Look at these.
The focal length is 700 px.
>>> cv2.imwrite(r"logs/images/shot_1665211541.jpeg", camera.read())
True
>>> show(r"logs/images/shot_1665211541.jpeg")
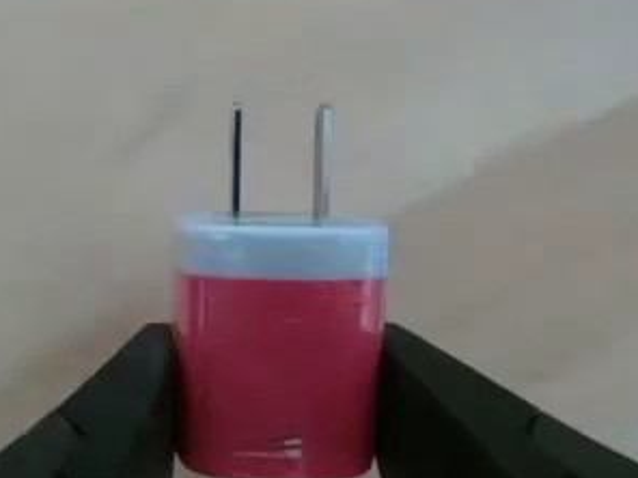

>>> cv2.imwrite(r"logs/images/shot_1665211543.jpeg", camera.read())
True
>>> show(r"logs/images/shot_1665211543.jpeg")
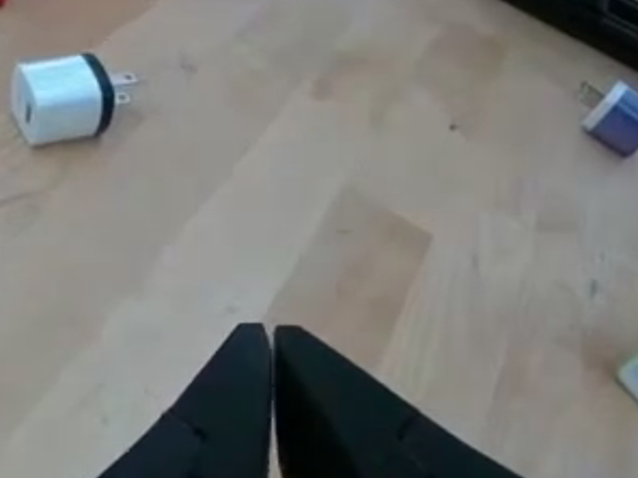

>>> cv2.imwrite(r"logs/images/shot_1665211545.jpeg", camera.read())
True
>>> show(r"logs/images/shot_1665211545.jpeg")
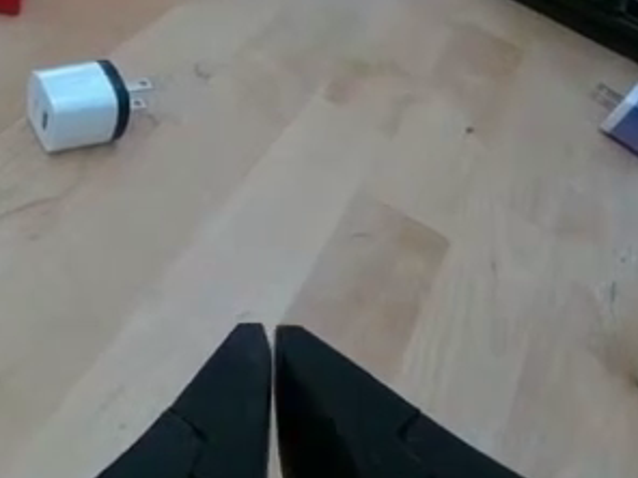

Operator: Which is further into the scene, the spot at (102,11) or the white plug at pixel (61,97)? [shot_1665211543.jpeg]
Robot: The spot at (102,11)
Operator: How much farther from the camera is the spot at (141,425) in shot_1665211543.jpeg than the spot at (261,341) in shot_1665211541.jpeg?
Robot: 0.131 m
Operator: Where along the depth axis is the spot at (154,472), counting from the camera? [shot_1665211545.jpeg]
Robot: 0.061 m
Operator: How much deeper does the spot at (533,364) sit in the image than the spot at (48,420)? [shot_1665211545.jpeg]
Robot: 0.096 m
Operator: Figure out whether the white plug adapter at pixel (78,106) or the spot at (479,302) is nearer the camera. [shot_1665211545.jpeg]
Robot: The white plug adapter at pixel (78,106)
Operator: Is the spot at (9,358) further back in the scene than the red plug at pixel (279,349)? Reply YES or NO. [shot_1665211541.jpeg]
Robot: YES
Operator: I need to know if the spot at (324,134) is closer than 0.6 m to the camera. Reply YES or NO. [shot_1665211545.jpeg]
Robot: YES
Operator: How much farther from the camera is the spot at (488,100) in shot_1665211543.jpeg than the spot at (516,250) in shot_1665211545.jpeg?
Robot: 0.088 m
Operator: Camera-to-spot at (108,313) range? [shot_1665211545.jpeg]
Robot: 0.241 m
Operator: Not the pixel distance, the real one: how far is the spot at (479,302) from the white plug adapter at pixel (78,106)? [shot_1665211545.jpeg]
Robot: 0.188 m
